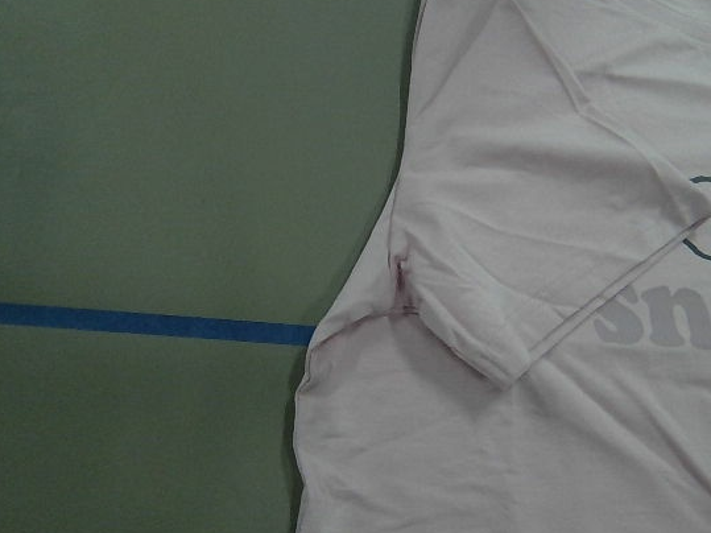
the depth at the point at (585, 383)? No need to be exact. About 29 cm
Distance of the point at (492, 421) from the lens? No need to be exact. About 28 cm
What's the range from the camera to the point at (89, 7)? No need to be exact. About 35 cm
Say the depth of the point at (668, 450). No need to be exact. About 28 cm
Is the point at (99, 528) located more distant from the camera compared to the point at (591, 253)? No
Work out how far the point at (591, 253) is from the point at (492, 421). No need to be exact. About 10 cm
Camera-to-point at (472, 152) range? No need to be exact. About 34 cm
